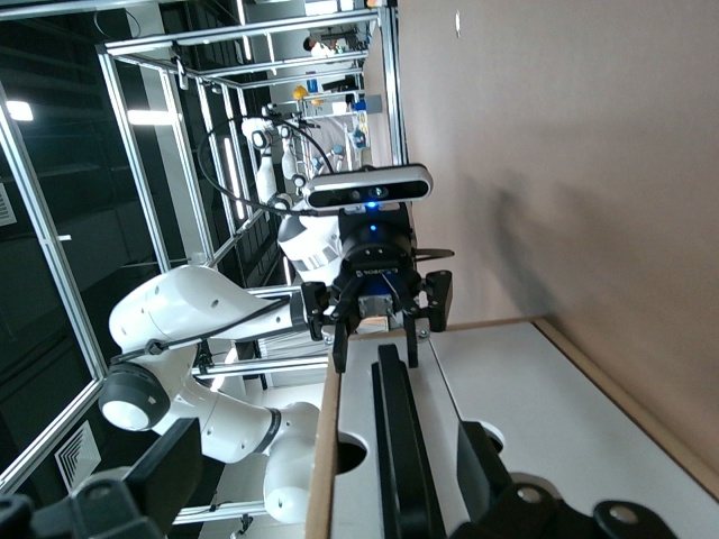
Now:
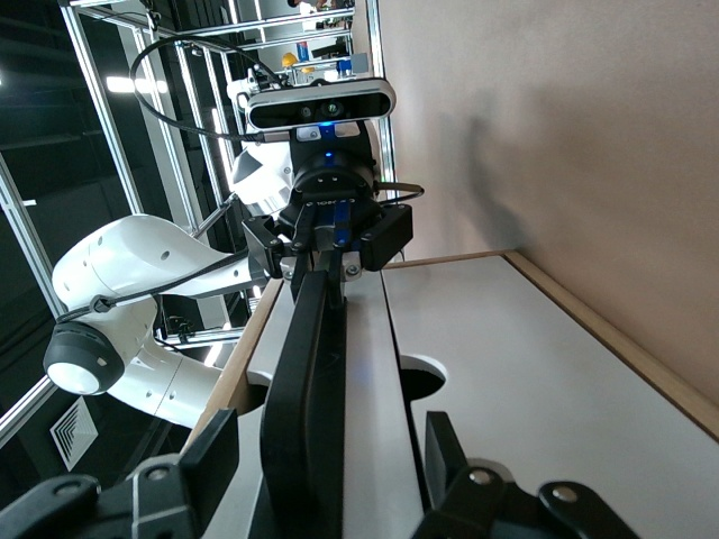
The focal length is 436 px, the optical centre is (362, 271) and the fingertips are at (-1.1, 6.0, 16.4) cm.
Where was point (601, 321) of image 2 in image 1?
[625, 394]
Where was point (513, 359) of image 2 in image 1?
[556, 428]
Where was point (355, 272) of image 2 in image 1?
[425, 335]
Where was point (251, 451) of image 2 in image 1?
[363, 510]
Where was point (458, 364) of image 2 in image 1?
[512, 430]
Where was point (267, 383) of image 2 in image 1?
[360, 444]
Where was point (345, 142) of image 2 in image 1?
[386, 214]
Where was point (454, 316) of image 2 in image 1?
[500, 383]
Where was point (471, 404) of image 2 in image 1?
[528, 467]
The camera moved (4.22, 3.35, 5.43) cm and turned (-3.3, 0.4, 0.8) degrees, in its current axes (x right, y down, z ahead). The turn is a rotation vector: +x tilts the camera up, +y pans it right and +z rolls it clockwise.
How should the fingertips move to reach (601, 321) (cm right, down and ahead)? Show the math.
Same point in image 1: (625, 394)
Lens distortion: small
Without the rotation = (625, 394) rotated by (3.3, -0.4, -0.8) degrees = (619, 363)
Disparity in y = 363 - 321 = 42 px
Pixels from centre = 363 - 271 = 92 px
Depth = (focal length * move down - pixels from centre * move ahead) / disparity = (436 * 3.35 - 92 * 5.43) / 42 = (1460.6 - 499.56) / 42 = 961.04 / 42 = 22.9 cm
Right of the camera ~ 12.7 cm
Down from the camera ~ 2.7 cm
Offset = (right, down, depth) - fingertips = (12.7, 2.7, 22.9) - (-1.1, 6.0, 16.4) = (13.8, -3.3, 6.5) cm
Between the fingers? no
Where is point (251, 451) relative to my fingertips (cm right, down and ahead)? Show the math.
Same point in image 1: (363, 510)
Lens distortion: small
Without the rotation = (363, 510) rotated by (3.3, -0.4, -0.8) degrees = (363, 478)
Disparity in x = 363 - 251 = 112 px
Pixels from centre = 363 - 362 = 1 px
Depth = (focal length * move right - pixels from centre * move ahead) / disparity = (436 * 4.22 - 1 * 5.43) / 112 = (1839.92 - 5.43) / 112 = 1834.49 / 112 = 16.4 cm
Right of the camera = (x - centre x) * depth / focal length = (251 - 362) * 16.4 / 436 = -4.2 cm
Down from the camera = (y - centre y) * depth / focal length = (451 - 271) * 16.4 / 436 = 6.8 cm
Offset = (right, down, depth) - fingertips = (-4.2, 6.8, 16.4) - (-1.1, 6.0, 16.4) = (-3.1, 0.8, 0.0) cm
Between the fingers? maybe
